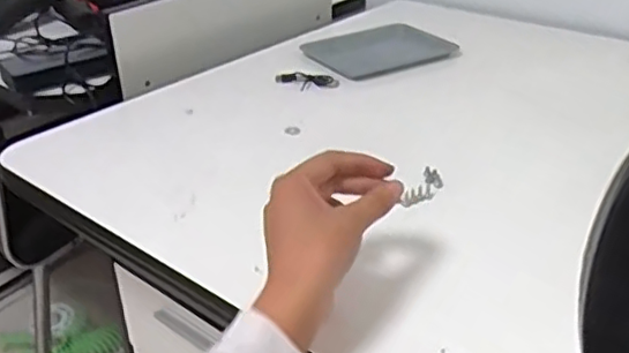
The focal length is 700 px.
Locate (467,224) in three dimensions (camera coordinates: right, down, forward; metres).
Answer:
(0.121, 0.038, 0.553)

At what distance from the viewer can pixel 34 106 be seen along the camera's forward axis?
0.812 m

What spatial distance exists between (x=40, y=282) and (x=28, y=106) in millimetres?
462

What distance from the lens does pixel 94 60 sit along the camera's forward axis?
830 mm

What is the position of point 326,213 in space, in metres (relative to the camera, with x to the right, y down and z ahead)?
(0.007, 0.022, 0.404)

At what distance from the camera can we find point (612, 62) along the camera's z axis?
842 mm

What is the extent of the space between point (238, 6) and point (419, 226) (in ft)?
1.721

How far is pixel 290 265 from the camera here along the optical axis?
0.393m

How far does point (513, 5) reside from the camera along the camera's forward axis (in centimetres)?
199.5

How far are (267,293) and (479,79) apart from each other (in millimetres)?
531

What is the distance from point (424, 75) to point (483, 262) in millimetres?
379

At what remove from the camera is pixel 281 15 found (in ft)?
3.322

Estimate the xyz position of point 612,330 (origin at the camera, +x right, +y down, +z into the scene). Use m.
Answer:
(0.142, 0.074, 0.336)

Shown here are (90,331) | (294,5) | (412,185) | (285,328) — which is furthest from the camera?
(90,331)

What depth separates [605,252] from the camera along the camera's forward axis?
1.075ft

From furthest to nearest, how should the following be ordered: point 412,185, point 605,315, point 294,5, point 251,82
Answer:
point 294,5 > point 251,82 > point 412,185 > point 605,315

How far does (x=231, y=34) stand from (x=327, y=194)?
55.6cm

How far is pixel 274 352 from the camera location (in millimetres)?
364

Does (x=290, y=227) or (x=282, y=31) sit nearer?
(x=290, y=227)

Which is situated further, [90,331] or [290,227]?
[90,331]

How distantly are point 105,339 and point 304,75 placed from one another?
0.859 m

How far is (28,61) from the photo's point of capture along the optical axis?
32.79 inches

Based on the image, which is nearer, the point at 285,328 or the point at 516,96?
the point at 285,328
